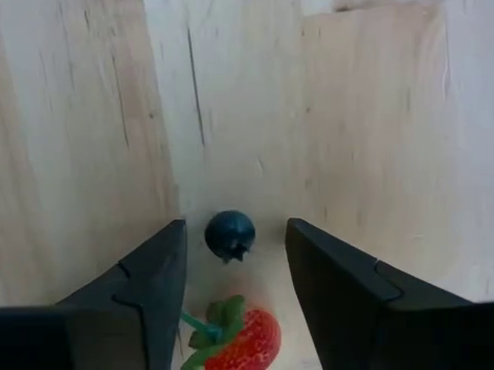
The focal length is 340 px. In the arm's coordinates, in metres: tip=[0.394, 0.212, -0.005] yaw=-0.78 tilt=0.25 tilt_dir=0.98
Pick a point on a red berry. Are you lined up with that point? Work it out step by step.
Red berry: pixel (249, 353)
Spot straight below the gripper: (244, 238)
Gap right in the picture ≈ 0.002 m
Gap up in the picture ≈ -0.032 m
Picture right, in the arm's axes = (cos(yaw), sin(yaw)) = (cos(-0.78), sin(-0.78)) = (0.711, -0.703)
Picture up, in the arm's axes = (-sin(yaw), cos(yaw)) = (0.703, 0.711)
Move = gap right * picture right + gap up * picture up = 0.002 * (0.711, -0.703) + (-0.032) * (0.703, 0.711) = (-0.021, -0.024) m
Target = tip + move = (0.394, 0.212) + (-0.021, -0.024) = (0.373, 0.188) m
Length of the move = sqrt((-0.021)^2 + (-0.024)^2) = 0.032 m
Lined up (within 0.02 m)? 0.032 >= 0.02, so no
